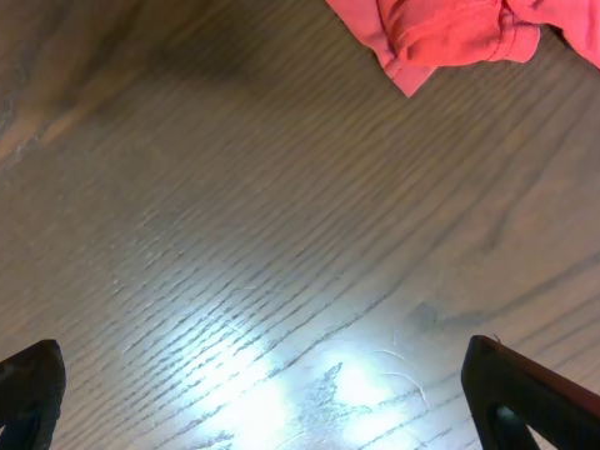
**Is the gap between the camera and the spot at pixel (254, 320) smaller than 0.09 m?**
nope

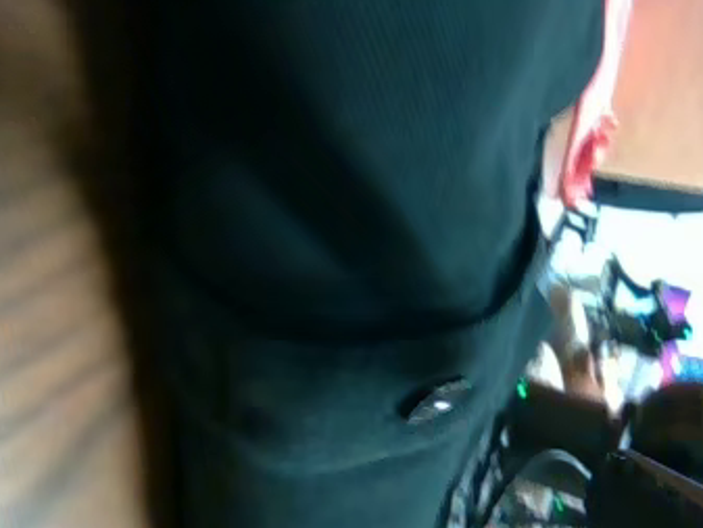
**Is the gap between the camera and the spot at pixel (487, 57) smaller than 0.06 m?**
nope

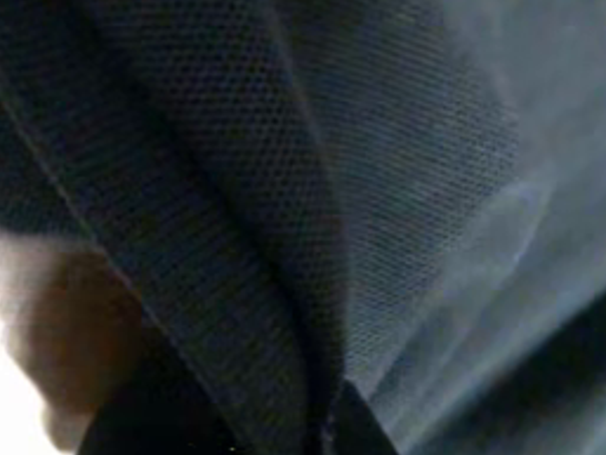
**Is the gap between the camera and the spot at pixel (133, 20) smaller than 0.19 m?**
yep

